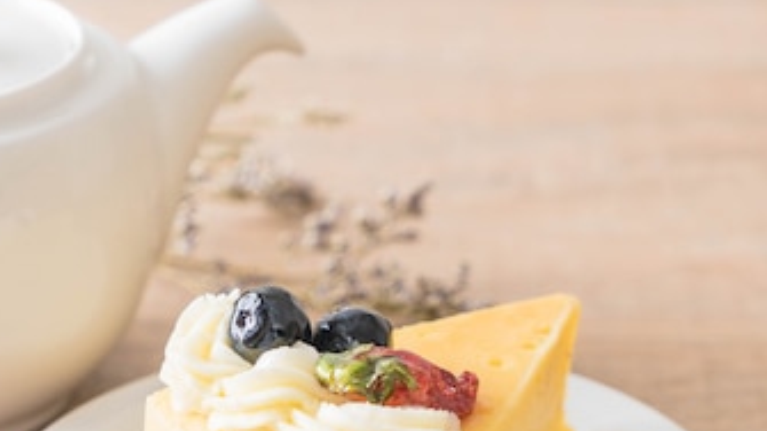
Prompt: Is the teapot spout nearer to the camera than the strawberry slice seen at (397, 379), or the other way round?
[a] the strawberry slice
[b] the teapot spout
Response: [a] the strawberry slice

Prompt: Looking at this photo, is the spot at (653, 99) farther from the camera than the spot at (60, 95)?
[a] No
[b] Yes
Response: [b] Yes

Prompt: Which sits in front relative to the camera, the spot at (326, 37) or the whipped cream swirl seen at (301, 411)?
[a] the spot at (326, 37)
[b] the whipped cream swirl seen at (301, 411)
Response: [b] the whipped cream swirl seen at (301, 411)

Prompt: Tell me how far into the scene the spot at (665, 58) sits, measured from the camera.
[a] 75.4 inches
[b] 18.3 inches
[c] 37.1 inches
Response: [c] 37.1 inches

